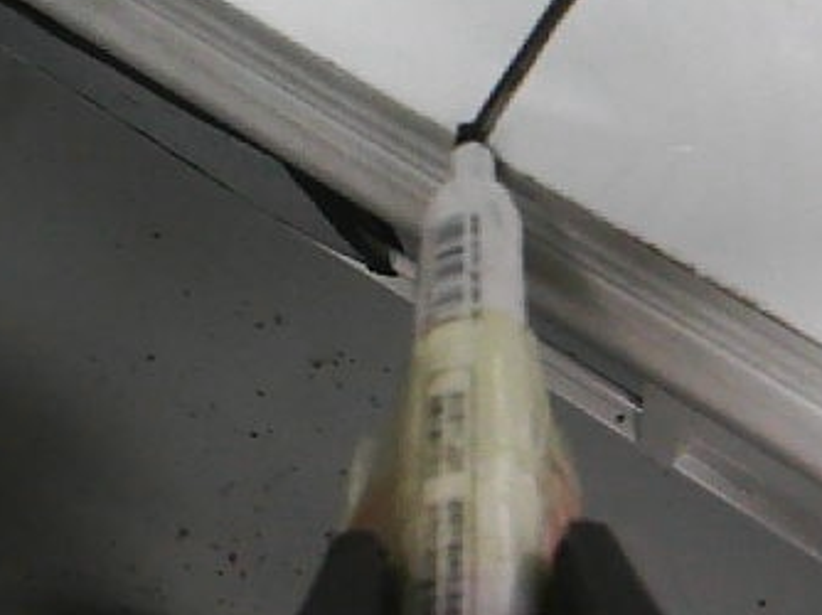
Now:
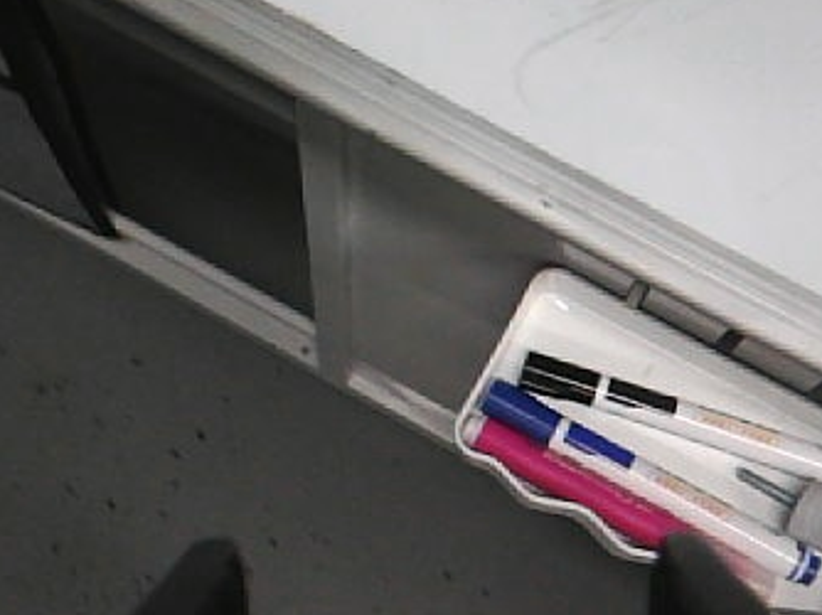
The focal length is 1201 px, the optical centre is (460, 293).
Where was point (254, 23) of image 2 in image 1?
[635, 284]
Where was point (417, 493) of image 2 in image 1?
[727, 502]
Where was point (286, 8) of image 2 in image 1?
[699, 265]
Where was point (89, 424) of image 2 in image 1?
[364, 401]
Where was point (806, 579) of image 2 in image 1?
out of view
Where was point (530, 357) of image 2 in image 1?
out of view
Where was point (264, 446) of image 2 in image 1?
hidden
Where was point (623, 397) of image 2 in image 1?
out of view
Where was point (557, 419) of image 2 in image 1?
out of view
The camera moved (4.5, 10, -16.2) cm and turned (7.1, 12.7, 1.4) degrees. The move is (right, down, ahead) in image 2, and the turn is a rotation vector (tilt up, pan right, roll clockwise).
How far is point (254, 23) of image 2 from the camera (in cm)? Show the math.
Same point in image 1: (635, 284)
Lens distortion: small
Corrected for the turn = (635, 284) rotated by (-7.1, -12.7, -1.4) degrees = (369, 433)
Parallax in y = 433 - 23 = 410 px
Pixels from centre = 433 - 293 = 140 px
Depth = (focal length * move down - pixels from centre * move ahead) / parallax = (1201 * 10 - 140 * (-16.2)) / 410 = (12010 - (-2268)) / 410 = 14278 / 410 = 34.8 cm
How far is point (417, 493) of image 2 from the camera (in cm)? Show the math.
Same point in image 1: (727, 502)
Lens distortion: small
Corrected for the turn = (727, 502) rotated by (-7.1, -12.7, -1.4) degrees = (467, 649)
Parallax in y = 649 - 493 = 156 px
Pixels from centre = 649 - 293 = 356 px
Depth = (focal length * move down - pixels from centre * move ahead) / parallax = (1201 * 10 - 356 * (-16.2)) / 156 = (12010 - (-5767.2)) / 156 = 17777.2 / 156 = 114.0 cm
